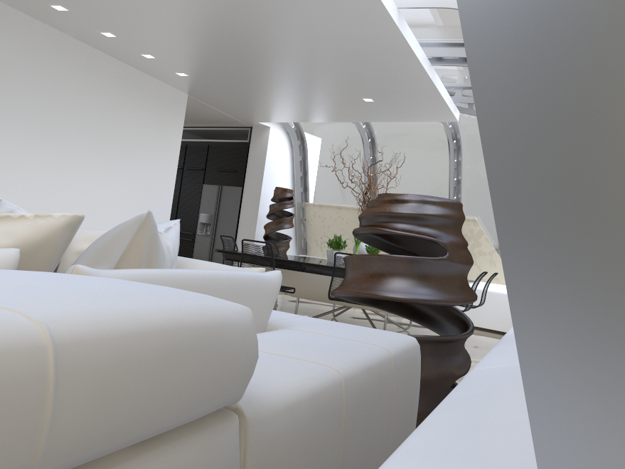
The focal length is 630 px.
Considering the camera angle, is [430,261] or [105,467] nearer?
[105,467]

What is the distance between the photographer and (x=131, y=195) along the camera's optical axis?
840 cm

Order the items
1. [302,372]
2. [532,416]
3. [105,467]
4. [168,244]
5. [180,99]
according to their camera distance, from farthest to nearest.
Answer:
[180,99] → [168,244] → [302,372] → [105,467] → [532,416]

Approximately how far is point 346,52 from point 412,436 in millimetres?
5613

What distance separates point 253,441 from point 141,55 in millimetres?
7161

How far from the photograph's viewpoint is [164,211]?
9.13m

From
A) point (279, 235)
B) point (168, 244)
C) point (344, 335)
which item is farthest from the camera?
point (279, 235)

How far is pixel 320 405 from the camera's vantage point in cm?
130

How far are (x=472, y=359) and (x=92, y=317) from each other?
6279 millimetres

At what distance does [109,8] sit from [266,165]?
5353 millimetres

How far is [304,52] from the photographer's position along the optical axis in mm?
6475

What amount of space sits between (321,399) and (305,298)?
6003 mm

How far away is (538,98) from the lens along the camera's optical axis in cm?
41

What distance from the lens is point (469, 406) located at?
130cm

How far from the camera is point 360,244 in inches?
311

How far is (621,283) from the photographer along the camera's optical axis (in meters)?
0.39

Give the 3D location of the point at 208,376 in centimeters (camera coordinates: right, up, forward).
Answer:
(-14, -19, 85)

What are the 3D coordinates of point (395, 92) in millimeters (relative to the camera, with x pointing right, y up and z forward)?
(1003, 1710, 7560)

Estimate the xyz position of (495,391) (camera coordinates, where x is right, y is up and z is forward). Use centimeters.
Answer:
(42, -36, 144)

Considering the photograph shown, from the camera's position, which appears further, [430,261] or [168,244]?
[430,261]

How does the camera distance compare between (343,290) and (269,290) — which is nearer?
(269,290)

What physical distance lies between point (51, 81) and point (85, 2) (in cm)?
137

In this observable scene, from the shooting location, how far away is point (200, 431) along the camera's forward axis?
89 cm
